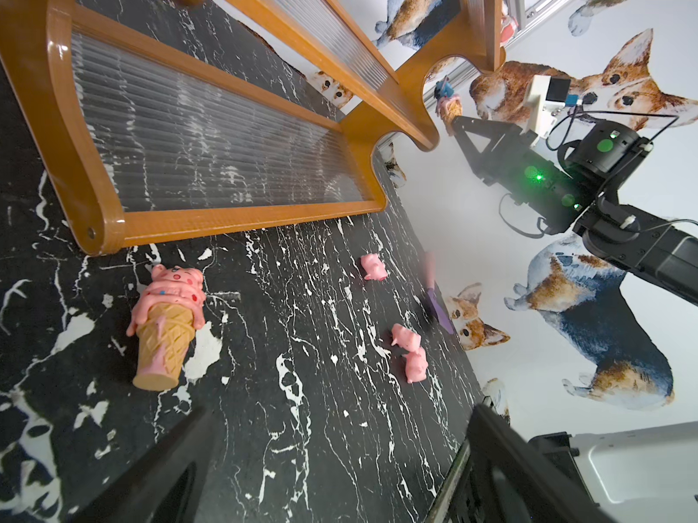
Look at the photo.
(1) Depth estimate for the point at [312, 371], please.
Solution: Maybe 28.8 cm.
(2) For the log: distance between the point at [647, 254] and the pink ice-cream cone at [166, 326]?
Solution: Close to 48.0 cm.
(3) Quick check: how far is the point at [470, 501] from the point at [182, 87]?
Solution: 59.1 cm or so.
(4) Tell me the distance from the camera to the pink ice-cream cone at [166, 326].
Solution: Around 16.4 cm.
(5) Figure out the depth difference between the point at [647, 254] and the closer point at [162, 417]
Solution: Around 16.6 cm, I think.
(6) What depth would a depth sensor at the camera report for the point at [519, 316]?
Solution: Depth: 70.5 cm.
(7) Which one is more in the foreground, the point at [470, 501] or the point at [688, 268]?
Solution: That would be the point at [688, 268].
